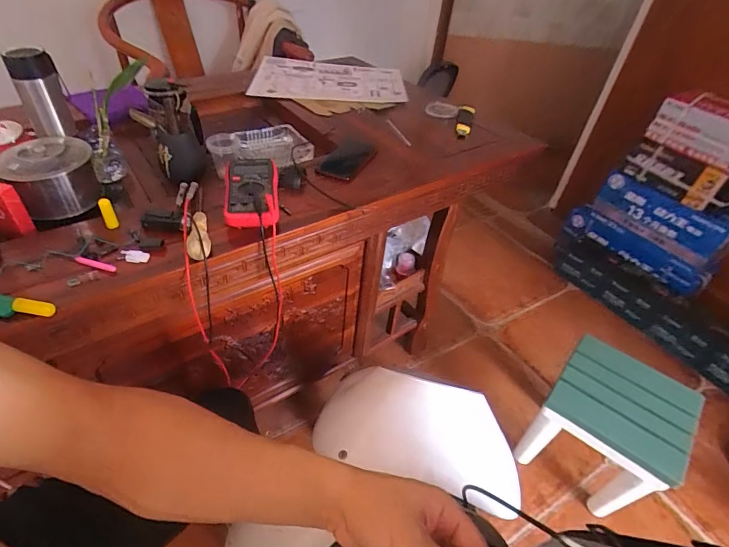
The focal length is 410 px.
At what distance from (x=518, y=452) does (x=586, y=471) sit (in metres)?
0.190

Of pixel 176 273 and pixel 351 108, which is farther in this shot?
pixel 351 108

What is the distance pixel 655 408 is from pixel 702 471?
41.8 centimetres

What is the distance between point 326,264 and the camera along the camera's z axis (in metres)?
0.855

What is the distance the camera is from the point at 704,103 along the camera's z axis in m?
1.239

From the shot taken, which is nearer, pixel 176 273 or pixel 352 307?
pixel 176 273

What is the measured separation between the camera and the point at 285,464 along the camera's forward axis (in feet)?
1.036

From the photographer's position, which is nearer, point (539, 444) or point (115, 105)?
point (115, 105)

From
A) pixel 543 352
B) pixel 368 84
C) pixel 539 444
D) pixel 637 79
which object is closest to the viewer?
pixel 539 444

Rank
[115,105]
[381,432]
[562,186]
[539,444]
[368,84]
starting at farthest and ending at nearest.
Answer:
1. [562,186]
2. [368,84]
3. [539,444]
4. [115,105]
5. [381,432]

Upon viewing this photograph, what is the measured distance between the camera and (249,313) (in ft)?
2.680

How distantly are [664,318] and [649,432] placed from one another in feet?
2.251

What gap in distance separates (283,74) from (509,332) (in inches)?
43.86

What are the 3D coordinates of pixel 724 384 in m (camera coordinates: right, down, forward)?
(1.072, 0.332, 1.331)

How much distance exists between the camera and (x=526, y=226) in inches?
73.57

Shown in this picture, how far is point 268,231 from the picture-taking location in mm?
654

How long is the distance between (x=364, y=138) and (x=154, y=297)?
0.574 metres

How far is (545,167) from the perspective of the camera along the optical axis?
1974 millimetres

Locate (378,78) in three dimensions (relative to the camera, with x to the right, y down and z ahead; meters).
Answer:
(0.036, -0.569, 1.208)

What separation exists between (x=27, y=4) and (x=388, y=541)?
1312 mm

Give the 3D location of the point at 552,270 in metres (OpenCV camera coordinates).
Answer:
(0.731, -0.011, 1.690)

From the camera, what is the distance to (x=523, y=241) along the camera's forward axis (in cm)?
180.7

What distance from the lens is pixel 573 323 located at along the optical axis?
4.980ft
